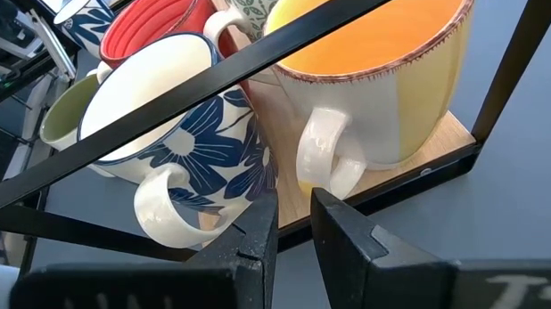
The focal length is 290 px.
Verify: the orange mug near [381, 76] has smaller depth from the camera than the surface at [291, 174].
yes
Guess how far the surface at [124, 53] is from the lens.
about 21 cm
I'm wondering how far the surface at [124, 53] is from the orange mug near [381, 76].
about 18 cm
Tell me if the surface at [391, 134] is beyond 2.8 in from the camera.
yes
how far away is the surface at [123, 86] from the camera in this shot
about 17 cm
